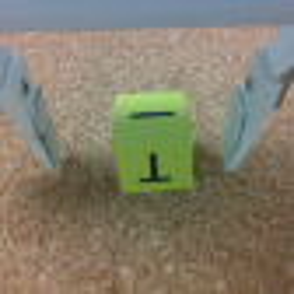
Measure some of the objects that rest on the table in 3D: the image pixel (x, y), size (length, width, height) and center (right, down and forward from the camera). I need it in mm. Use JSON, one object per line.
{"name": "yellow-green cube", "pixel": [152, 134], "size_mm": [34, 33, 35], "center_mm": [4, -2, 177]}

